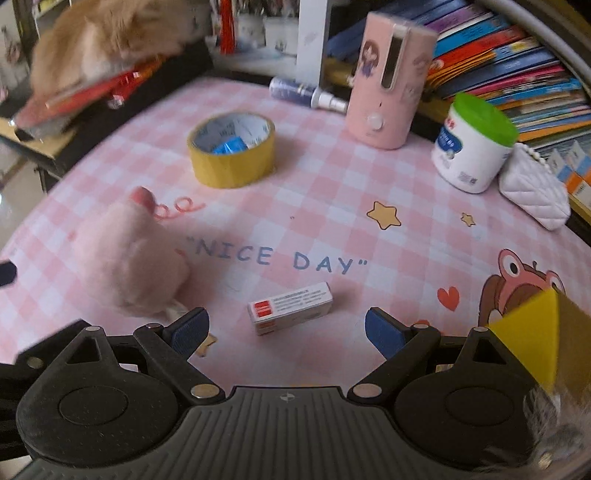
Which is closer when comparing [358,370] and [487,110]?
[358,370]

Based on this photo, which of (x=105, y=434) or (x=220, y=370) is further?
(x=220, y=370)

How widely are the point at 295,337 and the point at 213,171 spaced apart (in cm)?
16.5

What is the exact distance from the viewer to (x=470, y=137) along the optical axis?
0.764 feet

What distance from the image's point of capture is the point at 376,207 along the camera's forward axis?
0.262 metres

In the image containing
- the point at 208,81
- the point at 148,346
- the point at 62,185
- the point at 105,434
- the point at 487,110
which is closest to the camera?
the point at 105,434

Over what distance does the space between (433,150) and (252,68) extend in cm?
36.5

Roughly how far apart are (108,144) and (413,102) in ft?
1.315

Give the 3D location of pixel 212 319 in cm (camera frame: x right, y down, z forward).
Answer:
(-5.3, 5.5, 19.5)

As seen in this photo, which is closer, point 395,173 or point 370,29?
point 370,29

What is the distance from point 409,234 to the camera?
0.807ft

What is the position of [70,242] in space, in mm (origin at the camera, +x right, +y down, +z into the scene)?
(-223, -4, 225)

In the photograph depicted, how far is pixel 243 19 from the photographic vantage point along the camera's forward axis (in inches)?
18.14

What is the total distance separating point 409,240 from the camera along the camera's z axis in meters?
0.242

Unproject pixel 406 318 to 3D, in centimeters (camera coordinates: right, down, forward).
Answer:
(9.7, 5.8, 20.0)

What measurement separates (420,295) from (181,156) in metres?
0.288

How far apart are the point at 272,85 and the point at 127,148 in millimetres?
221

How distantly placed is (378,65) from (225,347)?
300 millimetres

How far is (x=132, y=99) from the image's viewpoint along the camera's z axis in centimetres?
32.8

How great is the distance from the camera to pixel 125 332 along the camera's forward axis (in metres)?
0.183

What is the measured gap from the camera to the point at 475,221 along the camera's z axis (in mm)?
261

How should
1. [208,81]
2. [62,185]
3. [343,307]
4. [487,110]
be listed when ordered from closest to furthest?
[343,307]
[487,110]
[62,185]
[208,81]

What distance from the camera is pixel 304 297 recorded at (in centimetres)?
17.7
